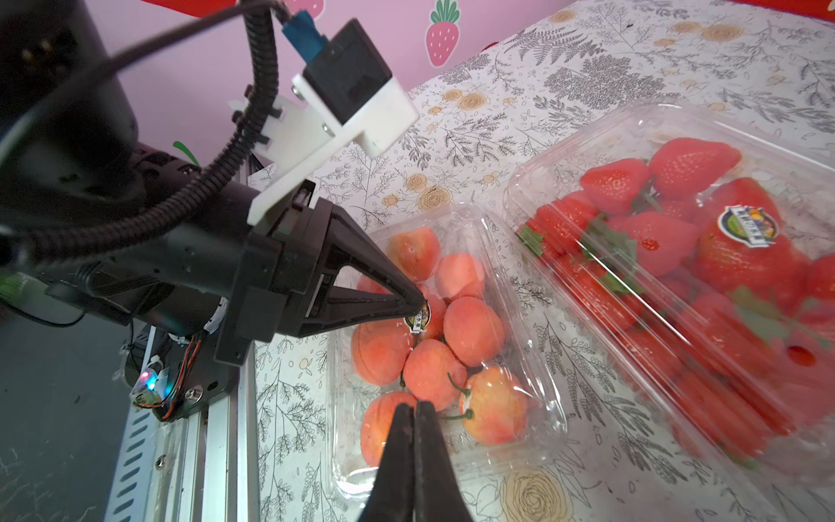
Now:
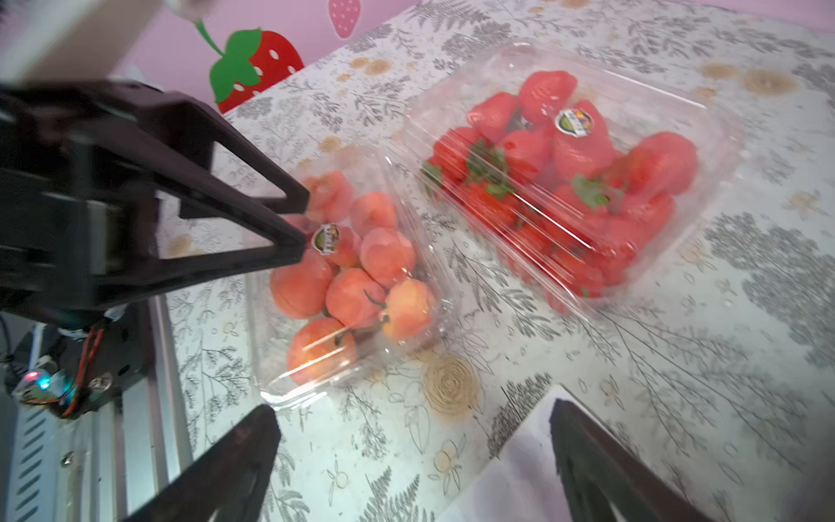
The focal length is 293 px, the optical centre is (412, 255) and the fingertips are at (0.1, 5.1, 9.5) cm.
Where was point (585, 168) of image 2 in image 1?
[752, 278]
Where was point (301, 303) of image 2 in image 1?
[380, 373]
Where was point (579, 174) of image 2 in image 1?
[742, 285]
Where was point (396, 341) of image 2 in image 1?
[478, 442]
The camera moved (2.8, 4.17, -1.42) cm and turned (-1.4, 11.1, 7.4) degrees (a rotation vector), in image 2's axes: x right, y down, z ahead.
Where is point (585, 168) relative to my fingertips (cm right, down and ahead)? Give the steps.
In image 1: (752, 278)
Lens distortion: small, but non-square pixels can throw off triangulation
Depth by eye ~ 19.9 cm
Right of the camera ~ 11.8 cm
Down from the camera ~ -5.6 cm
Offset = (right, down, depth) - fingertips = (11.8, -5.6, 19.9) - (0.1, 5.1, 9.5) = (11.7, -10.7, 10.4) cm
Would the fingertips close on that exact spot? no
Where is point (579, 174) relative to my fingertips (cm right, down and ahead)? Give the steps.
In image 1: (742, 285)
Lens distortion: small, but non-square pixels can throw off triangulation
Depth by eye ~ 19.7 cm
Right of the camera ~ 11.3 cm
Down from the camera ~ -5.1 cm
Offset = (right, down, depth) - fingertips = (11.3, -5.1, 19.7) - (0.1, 5.1, 9.5) = (11.2, -10.2, 10.2) cm
Would the fingertips close on that exact spot? no
